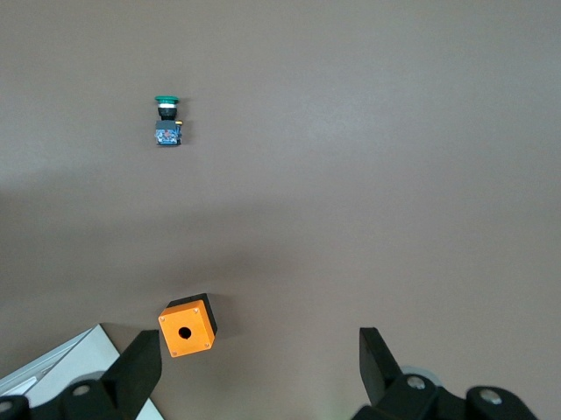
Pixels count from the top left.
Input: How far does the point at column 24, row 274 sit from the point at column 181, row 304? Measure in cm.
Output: 30.1 cm.
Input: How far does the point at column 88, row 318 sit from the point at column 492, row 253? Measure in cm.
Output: 75.9 cm.
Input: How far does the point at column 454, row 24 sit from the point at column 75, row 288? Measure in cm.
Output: 80.7 cm.
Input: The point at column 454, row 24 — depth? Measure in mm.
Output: 549 mm.
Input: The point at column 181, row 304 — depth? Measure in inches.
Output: 24.0 in.
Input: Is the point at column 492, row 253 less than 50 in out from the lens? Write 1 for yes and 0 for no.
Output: 1
